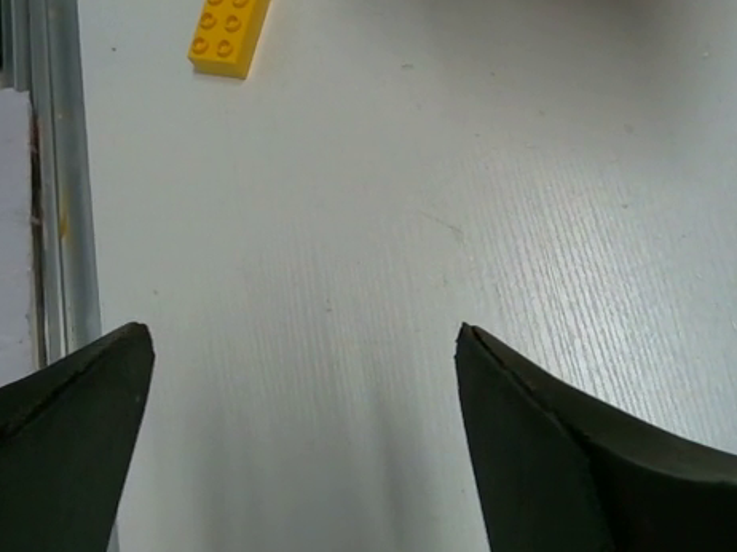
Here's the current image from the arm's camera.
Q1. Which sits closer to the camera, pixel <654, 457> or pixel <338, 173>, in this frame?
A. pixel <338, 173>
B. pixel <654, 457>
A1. B

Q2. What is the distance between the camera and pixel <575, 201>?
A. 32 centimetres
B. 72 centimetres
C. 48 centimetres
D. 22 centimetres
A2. A

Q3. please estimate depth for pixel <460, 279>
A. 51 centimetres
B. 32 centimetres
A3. B

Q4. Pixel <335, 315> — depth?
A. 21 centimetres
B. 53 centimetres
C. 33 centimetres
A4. C

